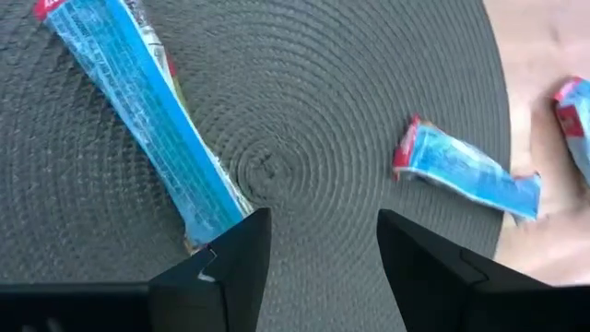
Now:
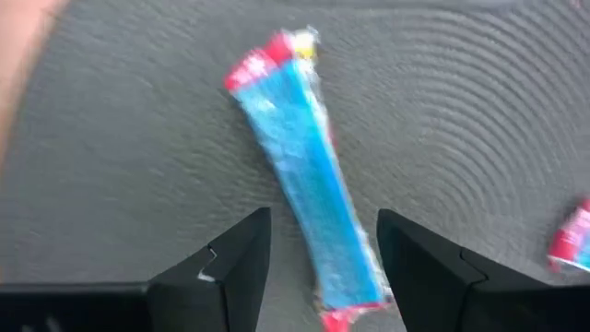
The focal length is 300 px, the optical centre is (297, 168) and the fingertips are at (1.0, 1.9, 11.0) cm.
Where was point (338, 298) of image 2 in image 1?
[204, 229]
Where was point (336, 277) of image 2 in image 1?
[195, 206]
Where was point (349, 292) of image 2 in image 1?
[213, 222]
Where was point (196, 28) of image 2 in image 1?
out of view
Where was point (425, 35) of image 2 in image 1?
out of view
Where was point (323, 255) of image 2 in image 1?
[177, 184]
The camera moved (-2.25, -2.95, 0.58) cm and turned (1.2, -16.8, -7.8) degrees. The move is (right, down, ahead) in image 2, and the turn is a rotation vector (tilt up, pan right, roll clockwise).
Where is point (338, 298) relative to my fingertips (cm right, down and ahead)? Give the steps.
Match in image 1: (204, 229)
Lens distortion: small
With the camera's turn undone = (204, 229) rotated by (-1.2, 16.8, 7.8) degrees = (287, 226)
Shift in y = 226 − 298 = -72 px
Pixels from centre = 226 − 168 = 58 px
Depth = (focal length × move down − pixels from centre × move ahead) ÷ shift = (300 × (-2.95) − 58 × 0.58) ÷ (-72) = (-885 − 33.64) ÷ (-72) = -918.64 ÷ (-72) = 12.8 cm
Right of the camera = (x − centre x) × depth ÷ focal length = (338 − 297) × 12.8 ÷ 300 = 1.7 cm
Down from the camera = (y − centre y) × depth ÷ focal length = (298 − 168) × 12.8 ÷ 300 = 5.5 cm
From the fingertips = (right, down, depth) − fingertips = (1.7, 5.5, 12.8) − (1.0, 1.9, 11.0) = (0.7, 3.6, 1.8) cm
If I closed now, would that point be between the fingertips? no
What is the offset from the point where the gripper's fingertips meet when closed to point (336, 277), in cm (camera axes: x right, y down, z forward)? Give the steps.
Match in image 1: (195, 206)
Lens distortion: small
With the camera's turn undone = (195, 206) rotated by (-1.2, 16.8, 7.8) degrees = (282, 203)
Shift in y = 203 − 277 = -74 px
Pixels from centre = 203 − 168 = 35 px
Depth = (focal length × move down − pixels from centre × move ahead) ÷ shift = (300 × (-2.95) − 35 × 0.58) ÷ (-74) = (-885 − 20.3) ÷ (-74) = -905.3 ÷ (-74) = 12.2 cm
Right of the camera = (x − centre x) × depth ÷ focal length = (336 − 297) × 12.2 ÷ 300 = 1.6 cm
Down from the camera = (y − centre y) × depth ÷ focal length = (277 − 168) × 12.2 ÷ 300 = 4.4 cm
From the fingertips = (right, down, depth) − fingertips = (1.6, 4.4, 12.2) − (1.0, 1.9, 11.0) = (0.6, 2.5, 1.2) cm
If I closed now, would that point be between the fingertips? no
